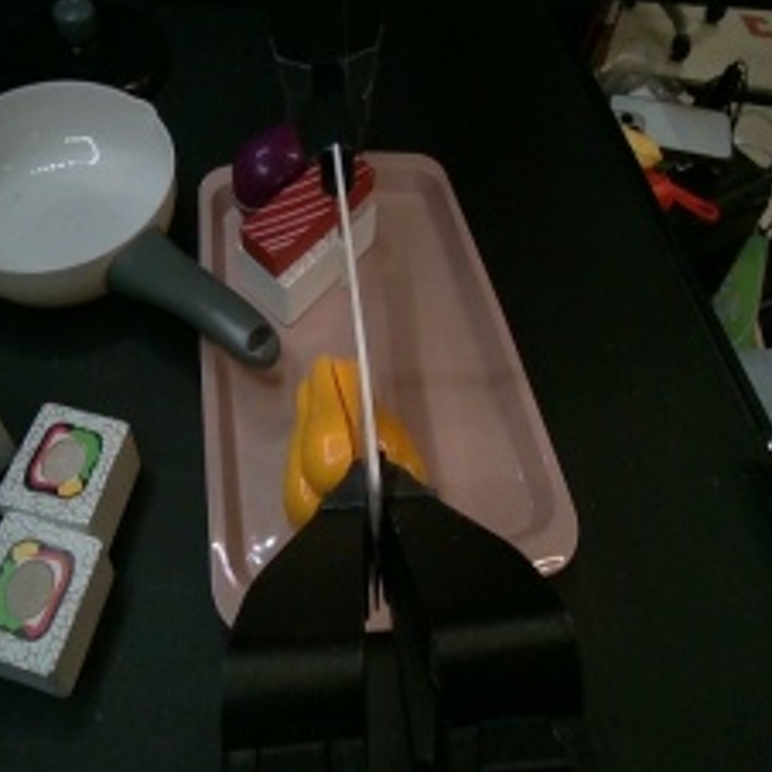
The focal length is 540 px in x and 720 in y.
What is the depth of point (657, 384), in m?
0.28
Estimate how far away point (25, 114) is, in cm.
30.8
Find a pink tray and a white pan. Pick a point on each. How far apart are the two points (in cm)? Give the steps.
Pink tray: at (442, 353), depth ≈ 28.2 cm
White pan: at (59, 193), depth ≈ 30.9 cm
Gap in the image plane ≈ 23.0 cm
Depth gap = 30.9 − 28.2 = 2.7 cm
Total distance = √(gap in the image plane² + depth gap²) = √(23.0² + 2.7²) = 23.2 cm
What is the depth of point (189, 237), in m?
0.31
